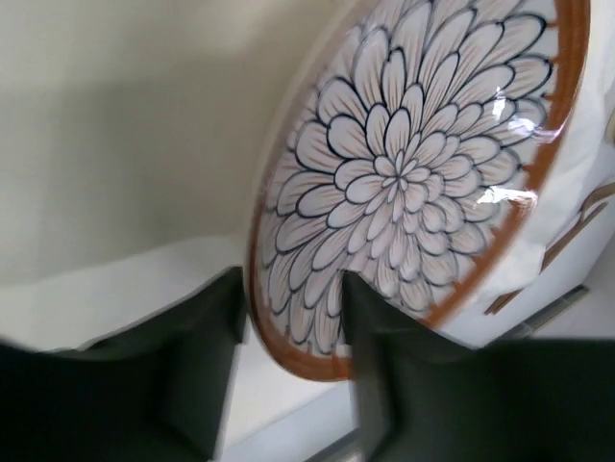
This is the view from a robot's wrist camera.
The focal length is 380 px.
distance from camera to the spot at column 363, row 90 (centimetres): 15
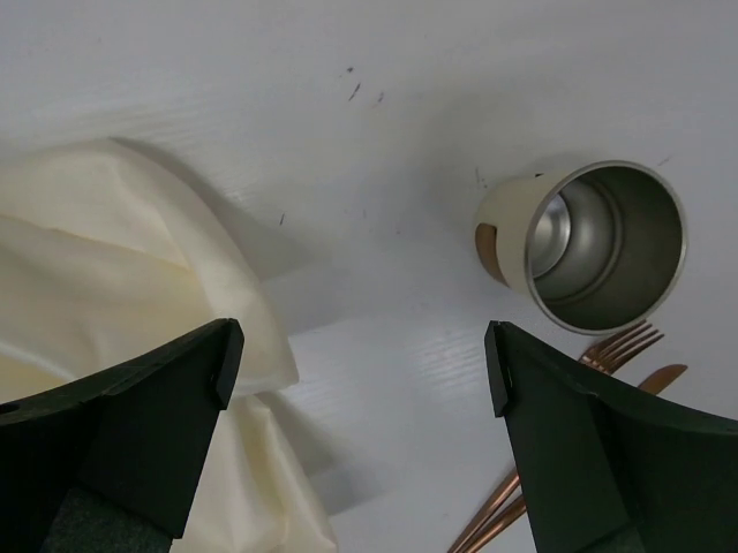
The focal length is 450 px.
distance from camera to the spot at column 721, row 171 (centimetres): 29
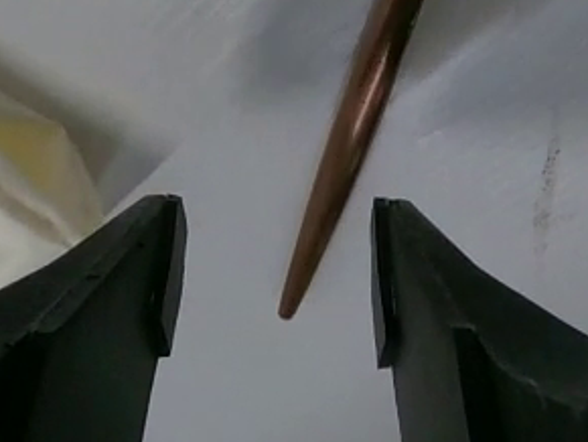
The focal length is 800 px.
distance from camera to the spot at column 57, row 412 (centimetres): 9
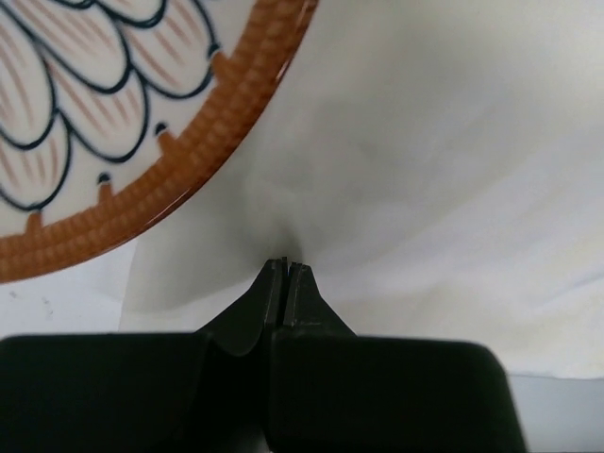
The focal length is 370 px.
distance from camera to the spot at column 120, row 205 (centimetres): 9
